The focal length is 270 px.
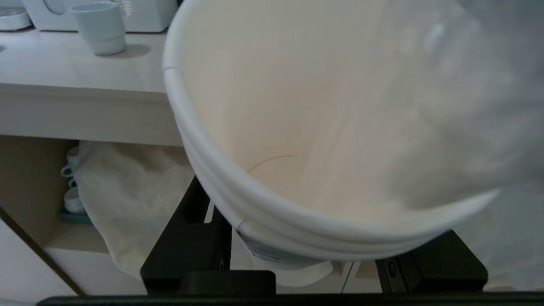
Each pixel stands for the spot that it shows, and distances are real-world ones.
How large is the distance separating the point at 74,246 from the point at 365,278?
0.78 meters

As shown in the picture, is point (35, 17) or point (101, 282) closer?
point (35, 17)

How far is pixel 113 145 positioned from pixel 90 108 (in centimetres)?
35.5

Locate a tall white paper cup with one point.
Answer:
[297,106]

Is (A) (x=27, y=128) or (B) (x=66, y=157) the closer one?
(A) (x=27, y=128)

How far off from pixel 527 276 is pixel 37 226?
126.0 cm

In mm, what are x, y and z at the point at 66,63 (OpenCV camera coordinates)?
(-350, -149, 466)

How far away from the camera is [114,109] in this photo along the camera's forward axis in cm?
42.4

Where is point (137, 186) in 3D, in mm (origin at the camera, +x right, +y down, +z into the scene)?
(-353, 91, 721)

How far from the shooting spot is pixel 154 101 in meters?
0.41

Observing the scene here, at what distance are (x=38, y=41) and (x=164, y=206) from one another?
1.461 ft

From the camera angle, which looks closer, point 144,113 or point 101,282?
point 144,113

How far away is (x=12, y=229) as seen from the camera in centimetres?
66.9

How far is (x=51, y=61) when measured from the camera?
476mm

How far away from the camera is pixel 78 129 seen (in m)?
0.46

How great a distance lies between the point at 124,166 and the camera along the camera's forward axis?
0.73m

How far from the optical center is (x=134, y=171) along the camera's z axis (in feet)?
2.39

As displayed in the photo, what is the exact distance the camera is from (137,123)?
43.7 cm
